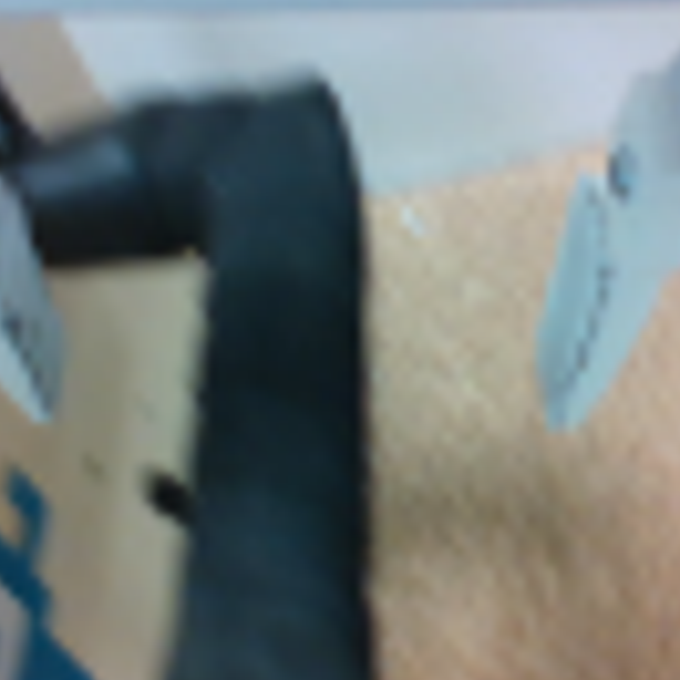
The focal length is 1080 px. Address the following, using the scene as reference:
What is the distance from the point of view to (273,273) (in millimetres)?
172

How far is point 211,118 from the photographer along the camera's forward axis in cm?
19.6

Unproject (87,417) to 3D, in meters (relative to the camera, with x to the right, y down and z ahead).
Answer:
(-0.055, 0.017, 0.235)

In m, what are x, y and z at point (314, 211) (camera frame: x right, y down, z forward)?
(-0.004, -0.021, 0.179)

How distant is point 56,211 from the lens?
207 millimetres

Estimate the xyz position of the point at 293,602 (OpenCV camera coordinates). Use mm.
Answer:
(-6, 35, 143)

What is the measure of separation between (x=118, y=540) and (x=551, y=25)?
18.4 centimetres

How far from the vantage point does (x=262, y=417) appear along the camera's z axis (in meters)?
0.16

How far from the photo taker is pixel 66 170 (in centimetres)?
20.6

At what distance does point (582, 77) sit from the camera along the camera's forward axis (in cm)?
29.0

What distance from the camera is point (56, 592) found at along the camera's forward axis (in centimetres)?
21.1

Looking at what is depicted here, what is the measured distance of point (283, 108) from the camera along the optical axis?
0.623ft

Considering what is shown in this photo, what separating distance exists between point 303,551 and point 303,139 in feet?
0.24

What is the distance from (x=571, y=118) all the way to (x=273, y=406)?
157mm

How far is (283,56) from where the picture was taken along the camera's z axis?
333 millimetres
